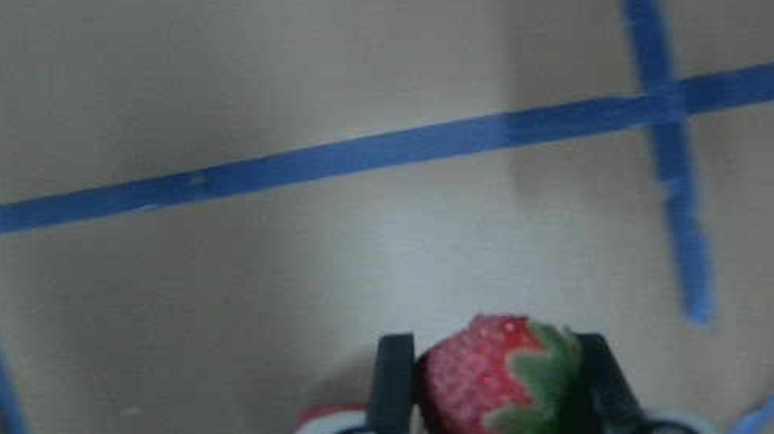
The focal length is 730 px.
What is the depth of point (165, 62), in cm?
21.7
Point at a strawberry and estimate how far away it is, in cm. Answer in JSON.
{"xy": [494, 382], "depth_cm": 12.8}
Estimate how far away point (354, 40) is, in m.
0.204
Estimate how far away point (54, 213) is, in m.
0.236
